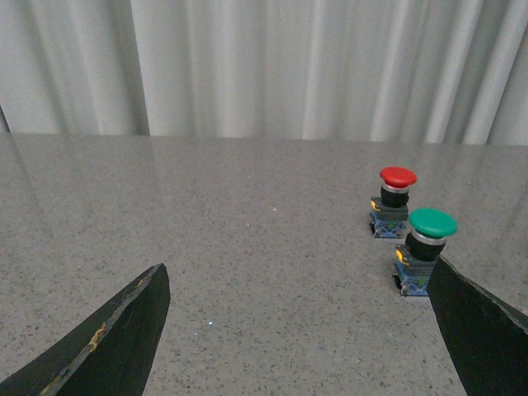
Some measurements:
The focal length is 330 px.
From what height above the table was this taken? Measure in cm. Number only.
22

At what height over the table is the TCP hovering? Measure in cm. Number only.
15

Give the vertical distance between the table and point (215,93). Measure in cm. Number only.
9

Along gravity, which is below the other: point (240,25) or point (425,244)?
point (425,244)

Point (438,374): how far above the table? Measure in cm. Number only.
0

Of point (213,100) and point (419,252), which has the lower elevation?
point (419,252)

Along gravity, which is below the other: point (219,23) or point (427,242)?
point (427,242)

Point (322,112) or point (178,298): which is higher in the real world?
point (322,112)

